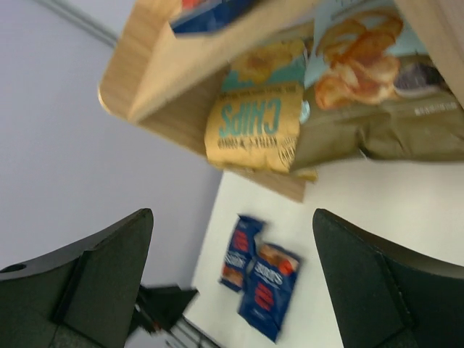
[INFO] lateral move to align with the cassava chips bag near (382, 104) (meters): right by 0.150
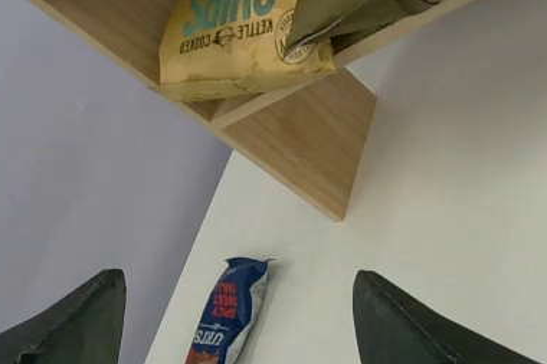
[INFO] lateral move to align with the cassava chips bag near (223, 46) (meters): left by 0.014
